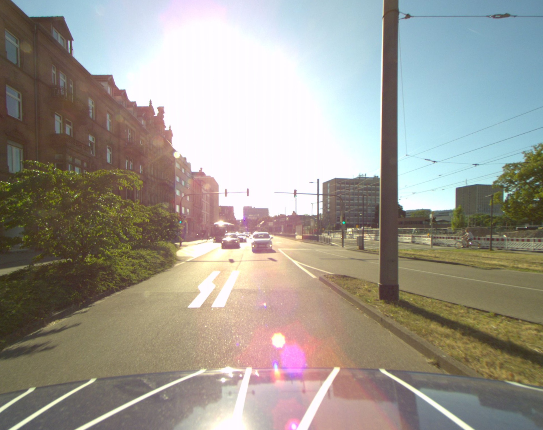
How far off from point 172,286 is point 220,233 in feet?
115

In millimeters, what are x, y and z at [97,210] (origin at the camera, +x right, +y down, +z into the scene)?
(-4691, -126, 6579)

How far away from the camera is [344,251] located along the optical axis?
64.0 feet

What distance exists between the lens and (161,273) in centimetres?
1000

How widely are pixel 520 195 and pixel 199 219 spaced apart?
73.4 metres

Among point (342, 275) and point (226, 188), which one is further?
point (226, 188)

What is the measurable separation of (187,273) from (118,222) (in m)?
3.64

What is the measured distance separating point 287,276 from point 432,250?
18546 millimetres

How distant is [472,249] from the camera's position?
22942 mm

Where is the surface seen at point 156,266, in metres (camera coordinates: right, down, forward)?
(-4.77, 2.12, 10.11)

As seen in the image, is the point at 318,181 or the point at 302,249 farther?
the point at 318,181

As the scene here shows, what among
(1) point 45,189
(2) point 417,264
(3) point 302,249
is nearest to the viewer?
(1) point 45,189

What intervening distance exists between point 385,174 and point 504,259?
50.6 feet

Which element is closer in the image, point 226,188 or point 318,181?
point 226,188

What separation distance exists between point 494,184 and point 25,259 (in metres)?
90.8

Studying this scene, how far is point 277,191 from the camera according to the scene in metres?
27.1

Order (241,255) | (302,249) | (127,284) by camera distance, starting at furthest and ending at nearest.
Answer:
(302,249) → (241,255) → (127,284)

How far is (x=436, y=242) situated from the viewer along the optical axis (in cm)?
3181

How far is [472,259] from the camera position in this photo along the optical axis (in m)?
15.2

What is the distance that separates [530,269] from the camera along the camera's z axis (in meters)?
11.9

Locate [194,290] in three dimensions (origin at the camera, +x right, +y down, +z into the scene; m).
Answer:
(-2.28, 2.20, 7.23)

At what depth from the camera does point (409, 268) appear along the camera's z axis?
1138 cm

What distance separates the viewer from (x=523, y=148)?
64.1m
